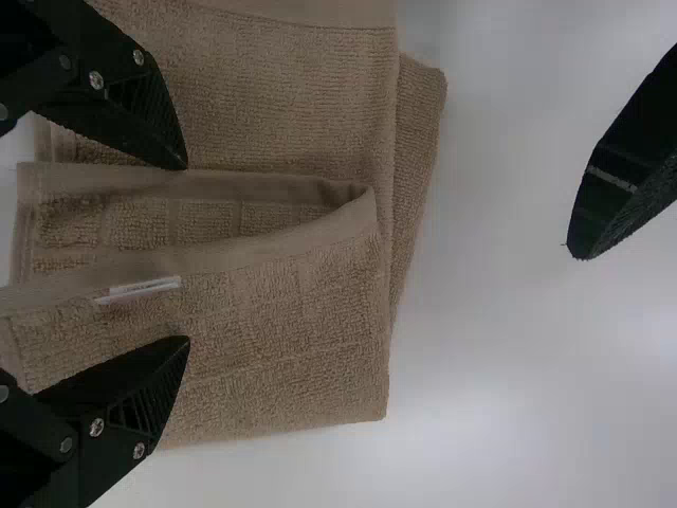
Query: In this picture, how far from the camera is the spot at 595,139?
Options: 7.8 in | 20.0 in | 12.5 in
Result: 12.5 in
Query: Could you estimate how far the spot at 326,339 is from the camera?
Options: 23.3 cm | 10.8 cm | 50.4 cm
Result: 23.3 cm
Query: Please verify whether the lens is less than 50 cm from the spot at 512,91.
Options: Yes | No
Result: Yes
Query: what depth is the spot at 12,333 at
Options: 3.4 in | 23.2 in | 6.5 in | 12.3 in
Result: 6.5 in
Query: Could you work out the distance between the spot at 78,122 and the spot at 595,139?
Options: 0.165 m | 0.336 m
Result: 0.336 m
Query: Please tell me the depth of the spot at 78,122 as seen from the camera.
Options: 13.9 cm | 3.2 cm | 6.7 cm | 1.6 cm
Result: 13.9 cm
